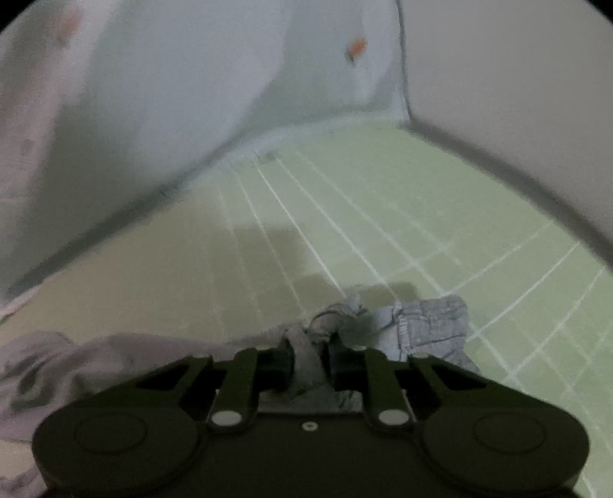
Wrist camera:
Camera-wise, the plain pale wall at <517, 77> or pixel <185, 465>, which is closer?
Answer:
Pixel <185, 465>
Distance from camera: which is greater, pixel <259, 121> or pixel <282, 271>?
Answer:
Pixel <259, 121>
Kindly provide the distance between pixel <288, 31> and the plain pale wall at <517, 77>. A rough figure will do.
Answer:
36cm
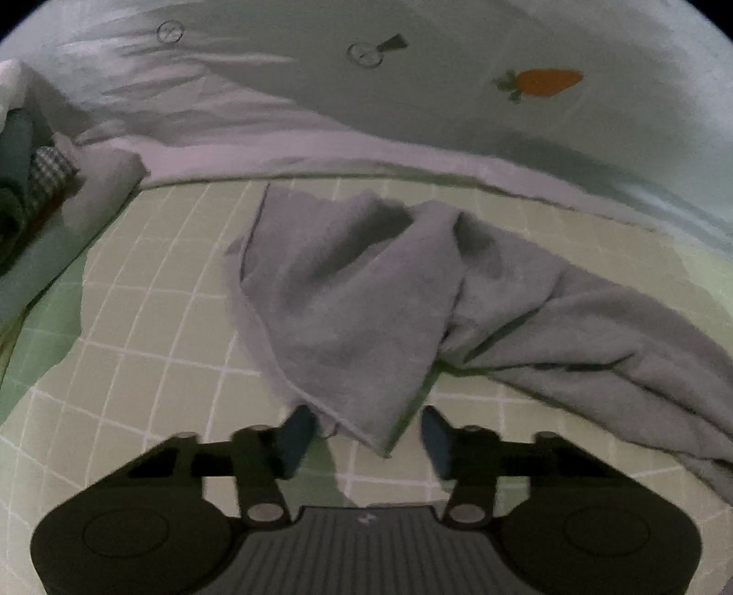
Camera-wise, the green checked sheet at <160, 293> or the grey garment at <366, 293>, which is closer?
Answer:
The grey garment
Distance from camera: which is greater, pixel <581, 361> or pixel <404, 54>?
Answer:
Pixel <404, 54>
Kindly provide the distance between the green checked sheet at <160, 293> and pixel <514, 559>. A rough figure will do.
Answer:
23cm
